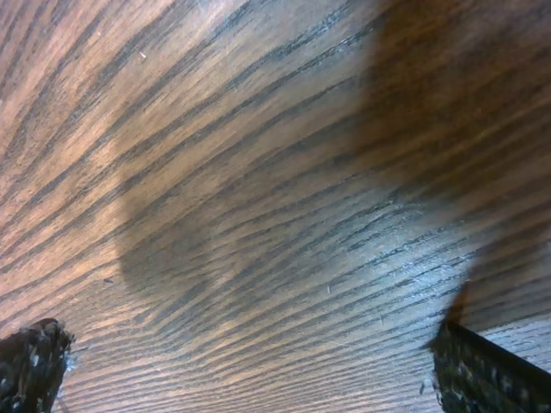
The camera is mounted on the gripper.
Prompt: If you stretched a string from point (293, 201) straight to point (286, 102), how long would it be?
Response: About 0.023 metres.

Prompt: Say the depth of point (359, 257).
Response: About 0.090 metres.

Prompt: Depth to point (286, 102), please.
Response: About 0.075 metres.

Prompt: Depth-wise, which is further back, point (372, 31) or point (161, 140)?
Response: Point (161, 140).

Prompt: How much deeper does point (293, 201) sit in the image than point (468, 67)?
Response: About 0.023 metres.

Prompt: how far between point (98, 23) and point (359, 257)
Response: About 0.078 metres.

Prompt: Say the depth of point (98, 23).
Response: About 0.076 metres.

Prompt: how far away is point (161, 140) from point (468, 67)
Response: About 0.065 metres.

